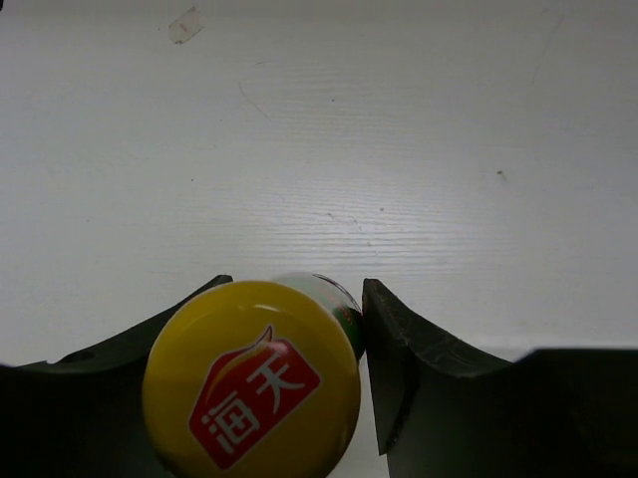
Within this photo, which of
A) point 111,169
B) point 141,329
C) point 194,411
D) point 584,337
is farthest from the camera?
point 111,169

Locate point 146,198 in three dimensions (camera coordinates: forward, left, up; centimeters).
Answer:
(28.6, 12.1, 3.2)

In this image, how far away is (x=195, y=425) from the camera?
70 mm

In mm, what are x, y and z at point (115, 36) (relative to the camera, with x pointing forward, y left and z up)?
(309, 157, 165)

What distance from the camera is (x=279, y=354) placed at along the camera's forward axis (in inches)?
2.81

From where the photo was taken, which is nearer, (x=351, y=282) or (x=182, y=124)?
(x=351, y=282)

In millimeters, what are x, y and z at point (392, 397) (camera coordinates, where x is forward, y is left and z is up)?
(90, -19, -36)

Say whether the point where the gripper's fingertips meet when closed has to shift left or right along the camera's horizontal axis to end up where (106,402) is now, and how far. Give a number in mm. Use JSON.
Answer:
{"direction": "left", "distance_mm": 26}

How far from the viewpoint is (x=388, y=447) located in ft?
0.315

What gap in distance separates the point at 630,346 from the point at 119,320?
0.346 metres

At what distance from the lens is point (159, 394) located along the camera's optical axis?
72mm

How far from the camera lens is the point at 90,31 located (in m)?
0.311

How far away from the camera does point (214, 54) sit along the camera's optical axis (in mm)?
302

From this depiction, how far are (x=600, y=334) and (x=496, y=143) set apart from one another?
0.146 meters

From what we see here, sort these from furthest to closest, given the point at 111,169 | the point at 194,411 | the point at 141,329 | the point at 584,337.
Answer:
the point at 111,169, the point at 584,337, the point at 141,329, the point at 194,411

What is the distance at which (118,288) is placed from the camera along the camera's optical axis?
27.7cm

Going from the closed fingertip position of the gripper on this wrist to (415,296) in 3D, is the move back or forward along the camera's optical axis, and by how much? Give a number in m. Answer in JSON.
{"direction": "forward", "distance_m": 0.117}

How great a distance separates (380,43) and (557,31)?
13.4 cm

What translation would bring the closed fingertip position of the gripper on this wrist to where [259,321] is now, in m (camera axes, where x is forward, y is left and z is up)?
(-0.077, 0.004, 0.002)

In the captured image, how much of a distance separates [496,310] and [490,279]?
0.021 meters

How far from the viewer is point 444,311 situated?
0.867ft

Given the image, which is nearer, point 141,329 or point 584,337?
point 141,329

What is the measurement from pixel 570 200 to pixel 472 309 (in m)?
0.105

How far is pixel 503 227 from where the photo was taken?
0.890ft

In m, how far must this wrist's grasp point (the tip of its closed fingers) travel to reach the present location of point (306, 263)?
0.124

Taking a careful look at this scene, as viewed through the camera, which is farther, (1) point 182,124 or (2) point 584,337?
(1) point 182,124

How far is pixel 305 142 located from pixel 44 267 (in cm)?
21.1
